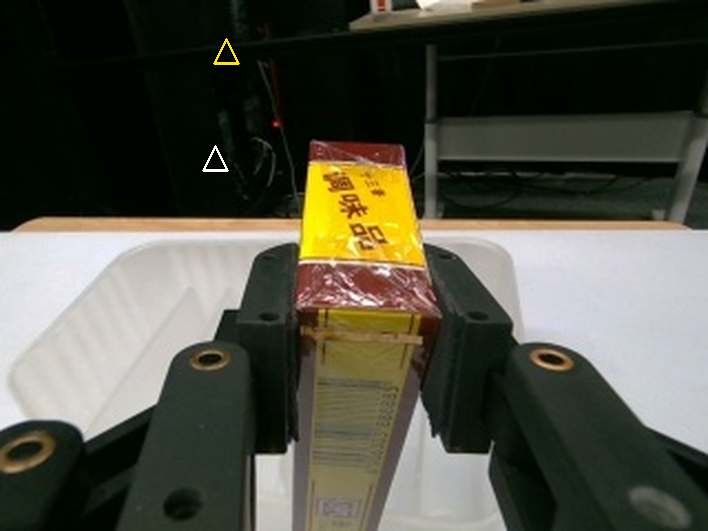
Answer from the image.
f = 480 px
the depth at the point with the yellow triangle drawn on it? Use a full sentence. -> By my estimate, the point with the yellow triangle drawn on it is 116.3 centimetres from the camera.
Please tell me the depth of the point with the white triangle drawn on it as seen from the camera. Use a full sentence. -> The distance from the camera to the point with the white triangle drawn on it comes out to 159.5 centimetres.
